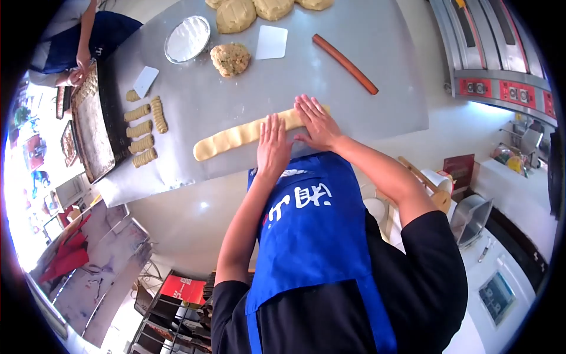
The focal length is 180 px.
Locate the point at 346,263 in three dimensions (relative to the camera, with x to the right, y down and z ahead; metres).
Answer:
(0.085, 0.123, 0.219)

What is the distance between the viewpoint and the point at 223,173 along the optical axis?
65.8 cm

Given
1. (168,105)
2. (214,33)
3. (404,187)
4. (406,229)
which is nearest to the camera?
(406,229)

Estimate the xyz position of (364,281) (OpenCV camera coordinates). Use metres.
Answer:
(0.101, 0.137, 0.186)

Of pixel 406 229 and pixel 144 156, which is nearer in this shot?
pixel 406 229

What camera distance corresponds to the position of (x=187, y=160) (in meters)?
0.630

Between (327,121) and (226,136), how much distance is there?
330mm

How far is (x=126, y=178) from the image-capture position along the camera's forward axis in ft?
2.142

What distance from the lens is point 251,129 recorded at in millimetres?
571

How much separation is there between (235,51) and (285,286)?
0.583 m

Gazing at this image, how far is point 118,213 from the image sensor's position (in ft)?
4.888

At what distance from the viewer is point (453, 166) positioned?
126.0 centimetres

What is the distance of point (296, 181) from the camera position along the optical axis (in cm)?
48.6

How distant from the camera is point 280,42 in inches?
18.72

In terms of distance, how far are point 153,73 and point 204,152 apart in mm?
415

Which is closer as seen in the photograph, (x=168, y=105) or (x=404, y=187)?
(x=404, y=187)

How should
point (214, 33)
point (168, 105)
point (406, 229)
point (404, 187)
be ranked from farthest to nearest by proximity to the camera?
1. point (168, 105)
2. point (214, 33)
3. point (404, 187)
4. point (406, 229)

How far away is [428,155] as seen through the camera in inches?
52.48

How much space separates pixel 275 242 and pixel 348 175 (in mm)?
289

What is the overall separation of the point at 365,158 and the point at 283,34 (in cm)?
46.4

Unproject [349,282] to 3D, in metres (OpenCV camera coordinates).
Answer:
(0.082, 0.139, 0.191)

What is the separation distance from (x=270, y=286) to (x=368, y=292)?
0.446 ft

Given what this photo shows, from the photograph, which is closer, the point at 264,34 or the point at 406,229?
the point at 406,229
